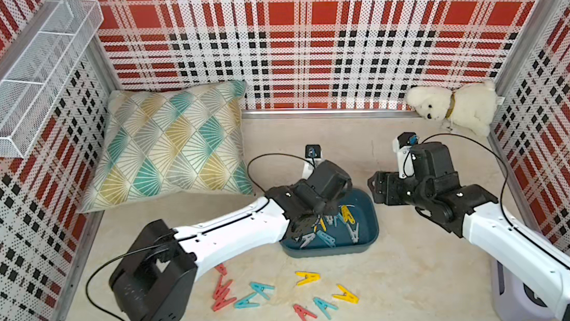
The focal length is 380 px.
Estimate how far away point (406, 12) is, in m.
1.020
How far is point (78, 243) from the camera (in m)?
1.011
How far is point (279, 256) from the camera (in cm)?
93.1
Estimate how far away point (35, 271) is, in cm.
84.0
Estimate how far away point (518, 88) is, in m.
1.125
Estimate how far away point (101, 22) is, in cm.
92.7
